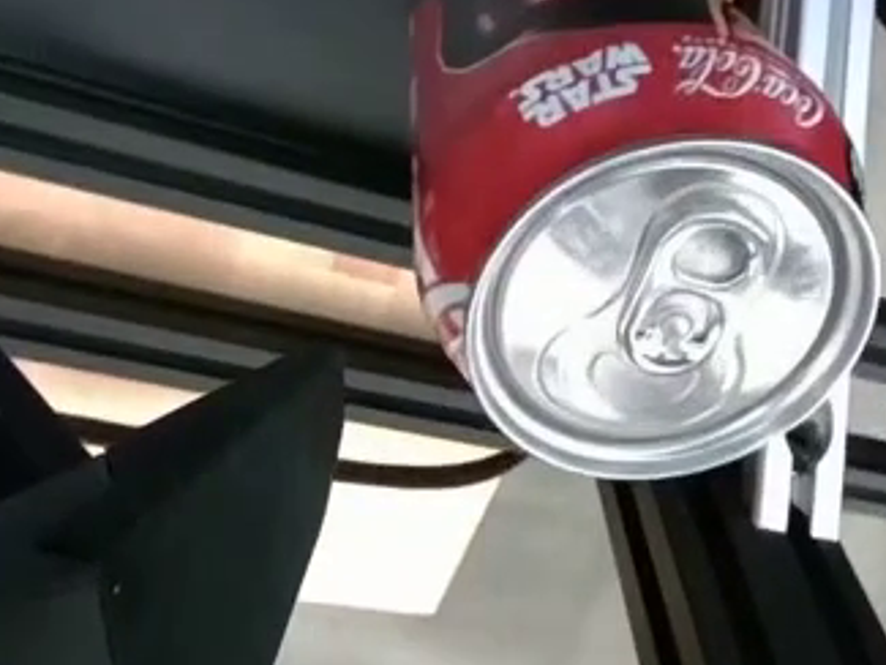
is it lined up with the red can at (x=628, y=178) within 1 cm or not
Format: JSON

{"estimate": false}

